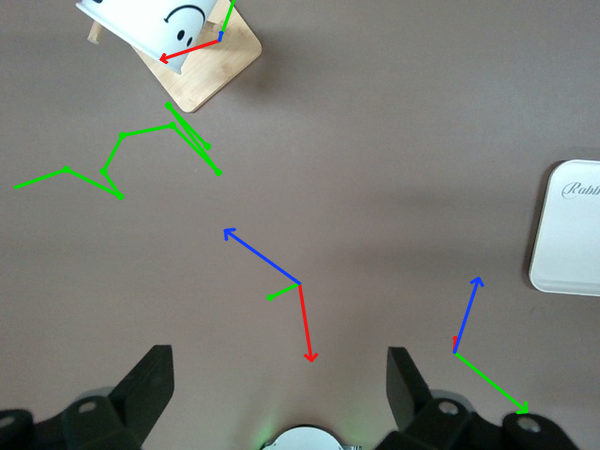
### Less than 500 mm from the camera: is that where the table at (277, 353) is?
nope

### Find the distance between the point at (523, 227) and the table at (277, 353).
approx 476 mm

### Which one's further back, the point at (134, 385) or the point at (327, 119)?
The point at (327, 119) is the more distant one.

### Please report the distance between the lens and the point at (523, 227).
It's about 594 mm away.

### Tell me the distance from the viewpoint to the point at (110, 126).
The camera is 591 mm from the point at (110, 126).

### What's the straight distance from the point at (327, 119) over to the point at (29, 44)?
485 mm or so.

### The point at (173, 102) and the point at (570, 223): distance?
Close to 670 mm.

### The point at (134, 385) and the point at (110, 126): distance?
Just about 583 mm.

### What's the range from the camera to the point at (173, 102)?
578 mm.

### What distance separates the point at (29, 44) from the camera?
Looks like 569 mm.

